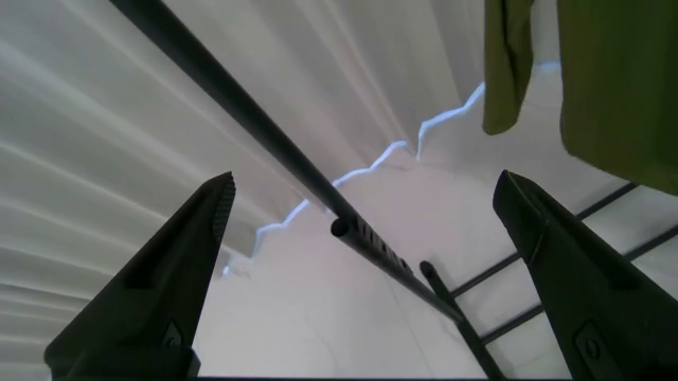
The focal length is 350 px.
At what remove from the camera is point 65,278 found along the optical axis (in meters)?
1.19

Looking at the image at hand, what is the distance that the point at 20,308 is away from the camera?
1212 millimetres

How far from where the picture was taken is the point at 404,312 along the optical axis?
3.463 feet

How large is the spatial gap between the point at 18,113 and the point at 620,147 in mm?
1181

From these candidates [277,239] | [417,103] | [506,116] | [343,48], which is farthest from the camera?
[277,239]

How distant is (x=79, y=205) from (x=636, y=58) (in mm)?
1272

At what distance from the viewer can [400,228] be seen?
118.6 centimetres

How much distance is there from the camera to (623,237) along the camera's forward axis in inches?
34.92

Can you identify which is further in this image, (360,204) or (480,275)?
(360,204)

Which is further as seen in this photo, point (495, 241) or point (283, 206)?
point (283, 206)

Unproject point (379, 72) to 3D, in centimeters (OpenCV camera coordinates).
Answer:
(13.0, -36.2, 104.7)

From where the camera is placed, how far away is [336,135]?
119.7cm

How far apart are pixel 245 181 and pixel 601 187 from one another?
1084mm

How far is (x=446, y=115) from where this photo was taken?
1.30 meters

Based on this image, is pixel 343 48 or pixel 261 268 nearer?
pixel 343 48

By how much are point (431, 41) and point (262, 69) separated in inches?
20.14

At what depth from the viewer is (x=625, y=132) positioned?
481 millimetres

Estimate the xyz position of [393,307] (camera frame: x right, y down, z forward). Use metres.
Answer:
(0.177, 0.361, 1.075)

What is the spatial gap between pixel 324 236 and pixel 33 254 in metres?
0.93

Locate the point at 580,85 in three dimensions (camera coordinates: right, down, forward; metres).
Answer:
(0.339, -0.149, 0.477)

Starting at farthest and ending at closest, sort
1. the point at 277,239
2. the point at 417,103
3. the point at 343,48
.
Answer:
the point at 277,239
the point at 417,103
the point at 343,48

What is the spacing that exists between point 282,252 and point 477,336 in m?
0.76

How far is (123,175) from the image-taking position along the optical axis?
98.9 cm
